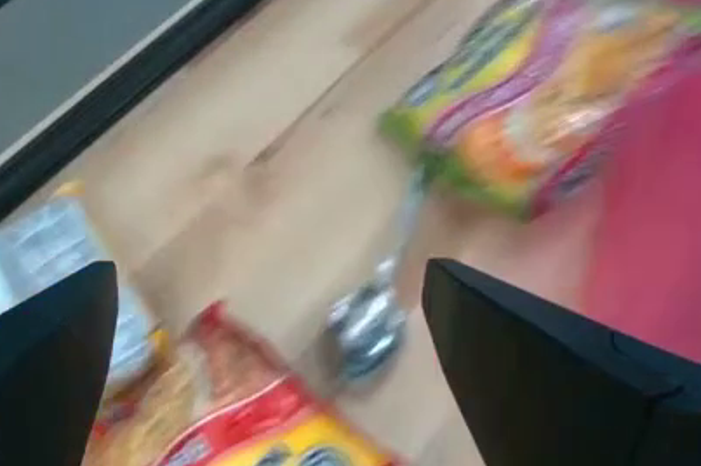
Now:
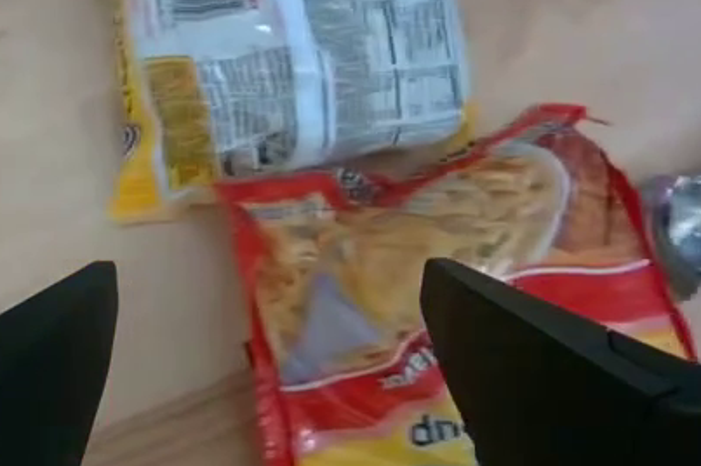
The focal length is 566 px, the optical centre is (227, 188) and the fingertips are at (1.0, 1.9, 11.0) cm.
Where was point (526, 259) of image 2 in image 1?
[189, 419]
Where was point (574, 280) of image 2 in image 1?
[223, 417]
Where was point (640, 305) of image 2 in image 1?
[282, 410]
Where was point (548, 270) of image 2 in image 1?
[206, 419]
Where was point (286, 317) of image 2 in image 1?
out of view
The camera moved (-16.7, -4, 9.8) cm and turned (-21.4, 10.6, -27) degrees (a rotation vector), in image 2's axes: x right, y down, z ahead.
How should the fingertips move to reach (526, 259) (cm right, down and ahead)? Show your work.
Match in image 1: (189, 419)
Lens distortion: small
Corrected for the turn = (189, 419) rotated by (21.4, -10.6, 27) degrees = (39, 143)
Parallax in x = 39 - 526 = -487 px
Pixels from centre = 39 - 227 = -188 px
Depth = (focal length * move right - pixels from centre * move ahead) / parallax = (566 * (-16.7) - (-188) * 9.8) / (-487) = (-9452.2 - (-1842.4)) / (-487) = -7609.8 / (-487) = 15.6 cm
Right of the camera = (x - centre x) * depth / focal length = (526 - 227) * 15.6 / 566 = 8.2 cm
Down from the camera = (y - centre y) * depth / focal length = (259 - 188) * 15.6 / 566 = 2.0 cm
From the fingertips = (right, down, depth) - fingertips = (8.2, 2.0, 15.6) - (1.0, 1.9, 11.0) = (7.2, 0.1, 4.6) cm
Between the fingers? no
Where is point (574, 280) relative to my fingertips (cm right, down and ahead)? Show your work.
Match in image 1: (223, 417)
Lens distortion: small
Corrected for the turn = (223, 417) rotated by (21.4, -10.6, 27) degrees = (71, 155)
Parallax in x = 71 - 574 = -503 px
Pixels from centre = 71 - 227 = -156 px
Depth = (focal length * move right - pixels from centre * move ahead) / parallax = (566 * (-16.7) - (-156) * 9.8) / (-503) = (-9452.2 - (-1528.8)) / (-503) = -7923.4 / (-503) = 15.8 cm
Right of the camera = (x - centre x) * depth / focal length = (574 - 227) * 15.8 / 566 = 9.7 cm
Down from the camera = (y - centre y) * depth / focal length = (280 - 188) * 15.8 / 566 = 2.6 cm
From the fingertips = (right, down, depth) - fingertips = (9.7, 2.6, 15.8) - (1.0, 1.9, 11.0) = (8.7, 0.7, 4.8) cm
Between the fingers? no
